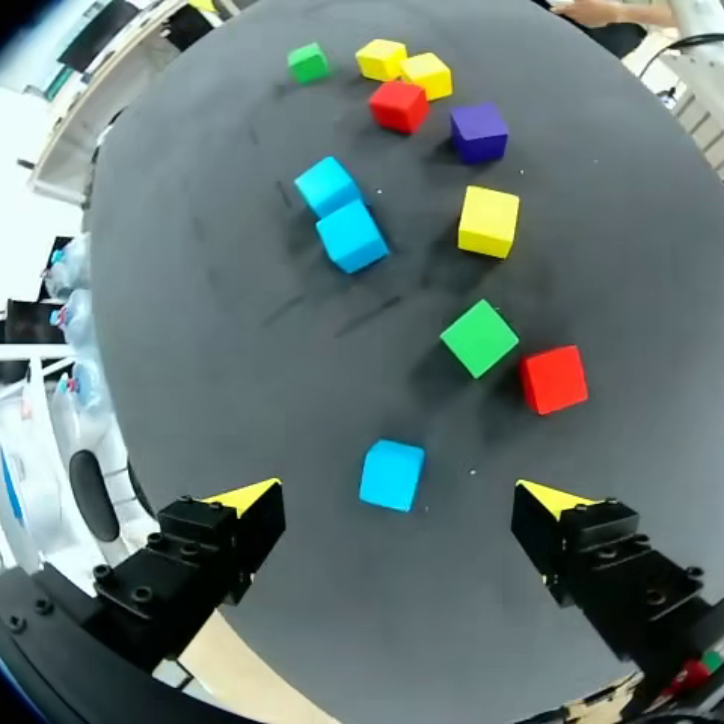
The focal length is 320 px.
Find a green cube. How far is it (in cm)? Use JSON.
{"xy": [480, 338], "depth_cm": 15.8}
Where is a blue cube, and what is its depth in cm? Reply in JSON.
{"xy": [392, 463], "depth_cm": 16.8}
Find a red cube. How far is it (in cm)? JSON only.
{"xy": [554, 377], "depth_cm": 15.1}
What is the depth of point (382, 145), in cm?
19.3
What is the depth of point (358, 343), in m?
0.200
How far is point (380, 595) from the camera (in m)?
0.203
